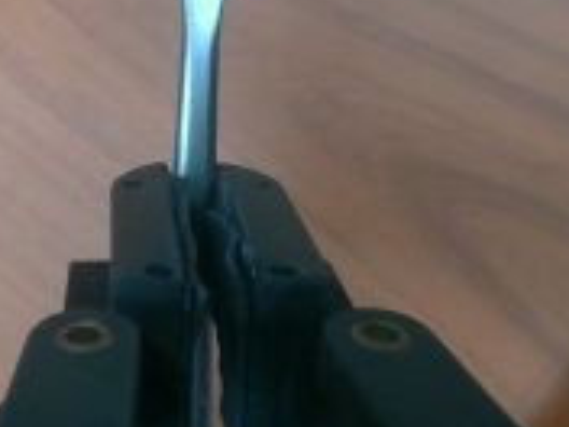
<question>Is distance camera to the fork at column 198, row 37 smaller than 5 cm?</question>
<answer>no</answer>
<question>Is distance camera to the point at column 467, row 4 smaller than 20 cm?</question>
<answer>yes</answer>
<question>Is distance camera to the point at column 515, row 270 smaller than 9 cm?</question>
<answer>no</answer>
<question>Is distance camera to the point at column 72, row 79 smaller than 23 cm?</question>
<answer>yes</answer>
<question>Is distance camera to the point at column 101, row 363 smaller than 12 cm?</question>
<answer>yes</answer>
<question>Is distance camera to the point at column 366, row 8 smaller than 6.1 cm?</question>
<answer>no</answer>
